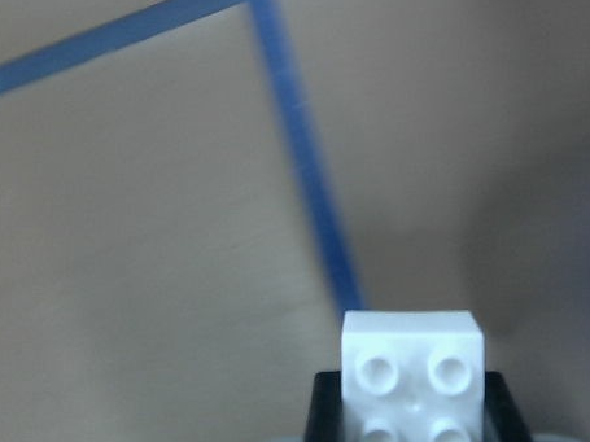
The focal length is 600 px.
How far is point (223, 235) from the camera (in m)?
0.215
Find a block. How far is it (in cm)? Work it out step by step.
Location: (411, 364)
Opposite edges: (342, 390), (483, 390)
Size in the image = 483 - 342 = 141 px
Real size ≈ 3.2 cm
Depth = focal length * real size / size in the image = 600 * 3.2 / 141 = 13.6 cm
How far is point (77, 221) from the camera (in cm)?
22.1
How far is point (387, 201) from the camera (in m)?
0.208
